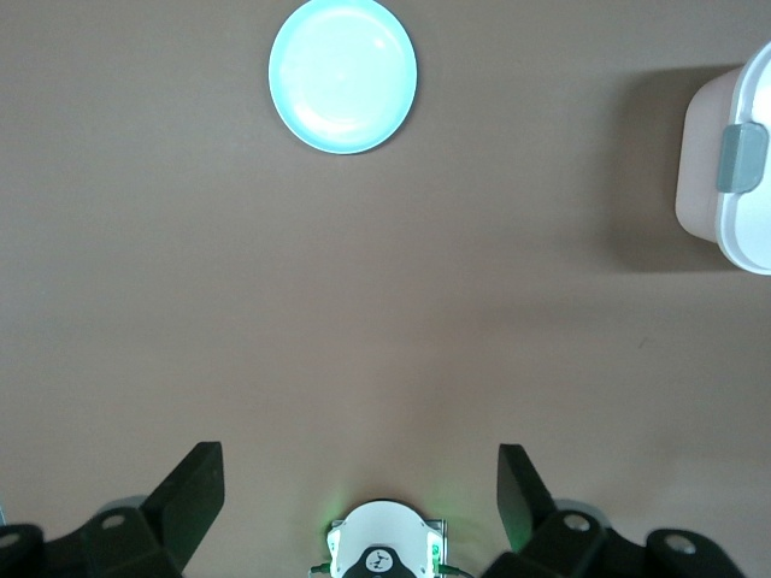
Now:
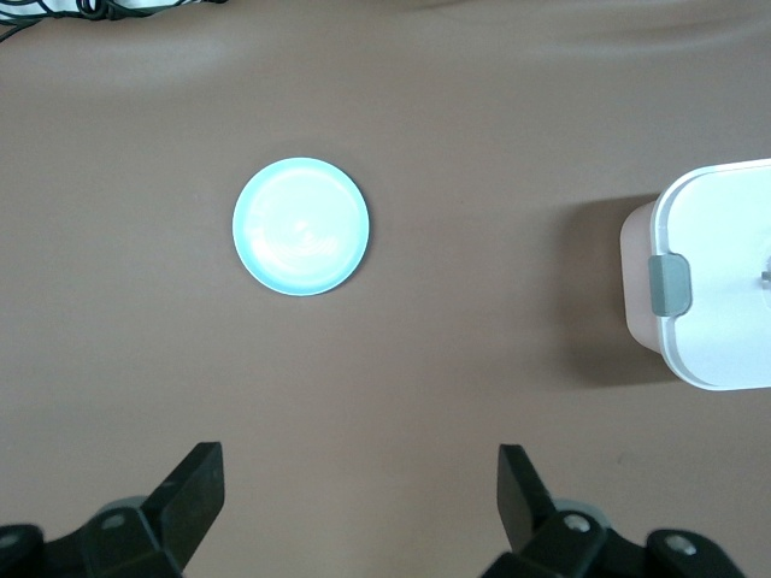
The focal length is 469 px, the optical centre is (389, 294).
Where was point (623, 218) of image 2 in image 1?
[694, 90]
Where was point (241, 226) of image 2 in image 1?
[277, 71]
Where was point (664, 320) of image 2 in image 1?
[727, 198]
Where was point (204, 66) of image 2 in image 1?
out of view
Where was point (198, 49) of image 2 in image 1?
out of view
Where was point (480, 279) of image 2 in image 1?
[528, 149]
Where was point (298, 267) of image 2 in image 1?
[337, 122]
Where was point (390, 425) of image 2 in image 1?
[420, 294]
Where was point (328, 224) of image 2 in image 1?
[372, 75]
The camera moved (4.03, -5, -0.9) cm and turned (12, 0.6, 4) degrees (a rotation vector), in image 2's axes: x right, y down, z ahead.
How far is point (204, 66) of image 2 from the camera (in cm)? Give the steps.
Same point in image 1: out of view, so can't triangulate
Depth ≈ 63.8 cm
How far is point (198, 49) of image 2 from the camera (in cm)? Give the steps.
Same point in image 1: out of view, so can't triangulate
Depth ≈ 63.7 cm
